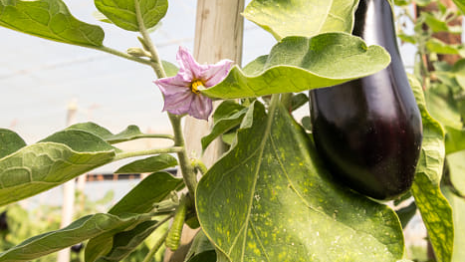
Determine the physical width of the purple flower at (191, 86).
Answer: Something like 0.048 m.
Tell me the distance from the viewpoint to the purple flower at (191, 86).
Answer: Somewhere near 0.522 m.
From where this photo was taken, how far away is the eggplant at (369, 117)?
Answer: The depth is 0.507 m.
